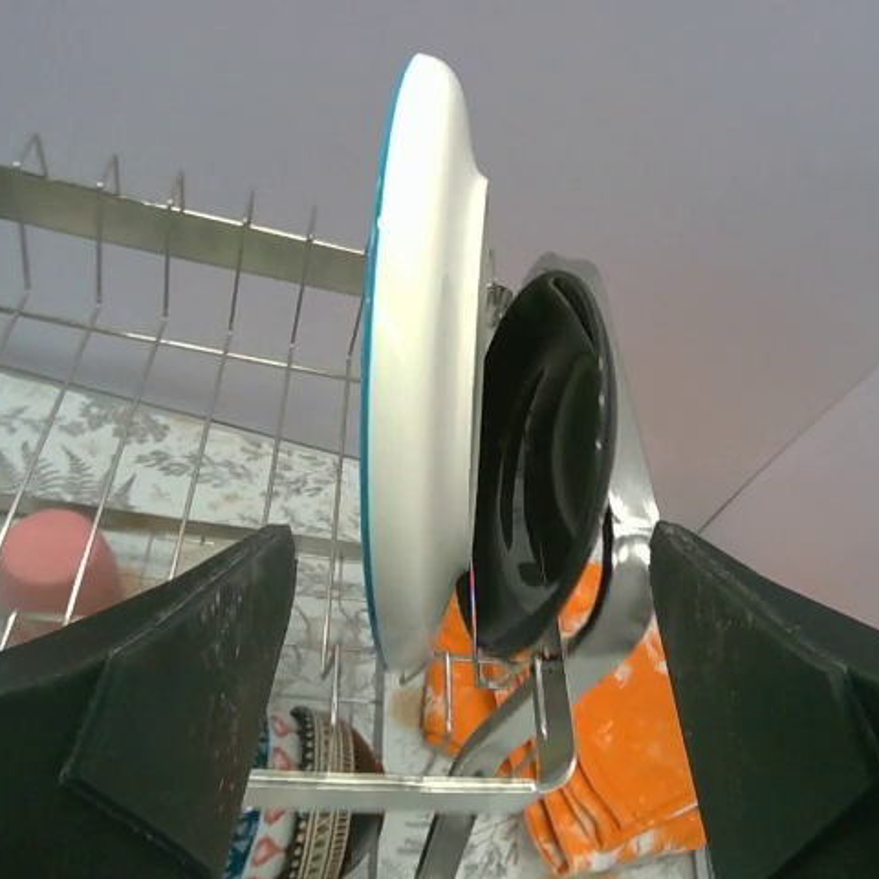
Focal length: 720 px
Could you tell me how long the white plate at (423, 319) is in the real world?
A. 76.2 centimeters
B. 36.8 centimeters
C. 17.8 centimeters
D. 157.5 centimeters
C.

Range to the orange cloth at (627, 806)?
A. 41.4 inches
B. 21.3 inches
B.

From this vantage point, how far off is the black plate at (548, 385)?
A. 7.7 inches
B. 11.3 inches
B.

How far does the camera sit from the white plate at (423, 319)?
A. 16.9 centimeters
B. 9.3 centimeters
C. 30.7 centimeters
A.

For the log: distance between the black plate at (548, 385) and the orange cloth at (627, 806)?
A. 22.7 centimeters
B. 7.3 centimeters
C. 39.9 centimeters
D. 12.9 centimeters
C.

